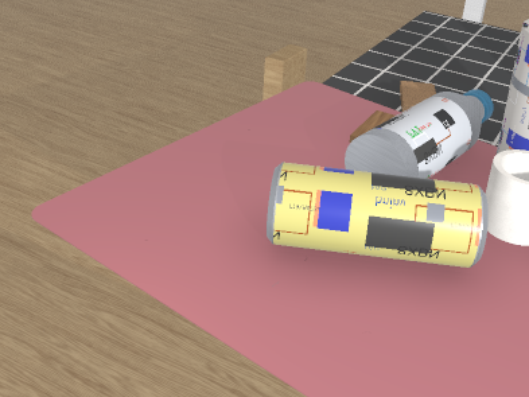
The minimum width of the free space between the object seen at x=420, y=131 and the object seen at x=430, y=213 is 1.5 cm.
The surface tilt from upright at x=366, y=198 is 54 deg.
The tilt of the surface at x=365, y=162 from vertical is 0 deg.
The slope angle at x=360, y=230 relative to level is 81 deg.
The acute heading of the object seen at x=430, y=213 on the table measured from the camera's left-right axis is 8 deg.
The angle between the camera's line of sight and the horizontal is 33 deg.
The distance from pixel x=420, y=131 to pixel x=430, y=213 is 9.8 cm.
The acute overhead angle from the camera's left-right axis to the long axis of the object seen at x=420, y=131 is 48 deg.
